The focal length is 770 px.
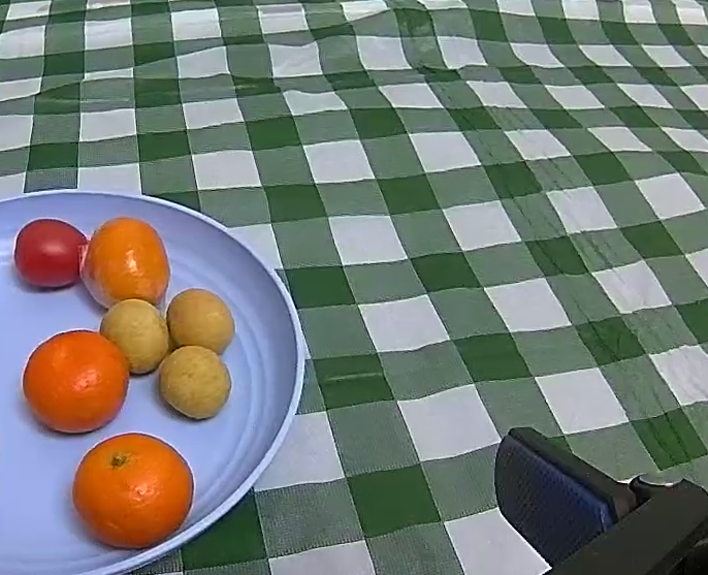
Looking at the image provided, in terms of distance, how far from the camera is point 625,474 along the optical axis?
0.284 m

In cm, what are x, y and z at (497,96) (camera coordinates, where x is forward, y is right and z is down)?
(48.6, 9.6, -12.2)

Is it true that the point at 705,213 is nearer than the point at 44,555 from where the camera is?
No

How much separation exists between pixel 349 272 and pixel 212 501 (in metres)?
0.145

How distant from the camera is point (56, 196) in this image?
13.40 inches

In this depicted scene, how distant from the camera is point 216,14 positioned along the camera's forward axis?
524 mm

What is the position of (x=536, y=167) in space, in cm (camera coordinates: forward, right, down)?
(42.9, 10.5, -6.7)

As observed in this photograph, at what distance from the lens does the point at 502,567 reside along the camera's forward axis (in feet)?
0.809

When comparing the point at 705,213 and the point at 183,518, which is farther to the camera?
the point at 705,213

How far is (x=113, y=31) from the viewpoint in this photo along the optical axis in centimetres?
50.2

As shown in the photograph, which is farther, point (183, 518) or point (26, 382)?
point (26, 382)

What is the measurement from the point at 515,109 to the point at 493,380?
0.735 ft

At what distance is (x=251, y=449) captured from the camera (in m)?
0.265

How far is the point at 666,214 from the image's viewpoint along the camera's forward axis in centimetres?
40.8

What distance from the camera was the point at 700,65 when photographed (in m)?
0.573

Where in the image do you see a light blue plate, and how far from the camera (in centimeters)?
(252, 300), 31.4 centimeters

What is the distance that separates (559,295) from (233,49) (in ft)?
0.906

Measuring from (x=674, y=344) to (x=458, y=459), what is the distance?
0.129 meters
